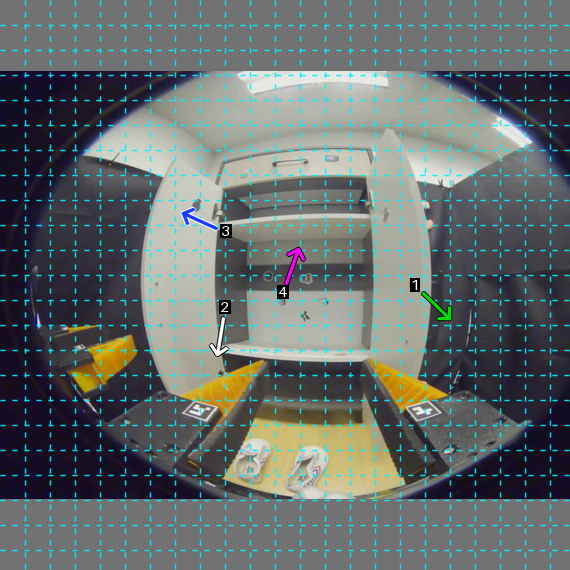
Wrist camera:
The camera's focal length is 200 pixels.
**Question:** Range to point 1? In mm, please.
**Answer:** 790 millimetres.

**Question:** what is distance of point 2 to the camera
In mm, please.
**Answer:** 535 millimetres.

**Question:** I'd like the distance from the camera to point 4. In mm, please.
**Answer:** 798 millimetres.

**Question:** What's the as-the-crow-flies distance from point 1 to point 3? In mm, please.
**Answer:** 1360 millimetres.

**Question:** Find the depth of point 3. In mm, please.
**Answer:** 406 millimetres.

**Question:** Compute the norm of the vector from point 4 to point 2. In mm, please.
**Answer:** 565 millimetres.

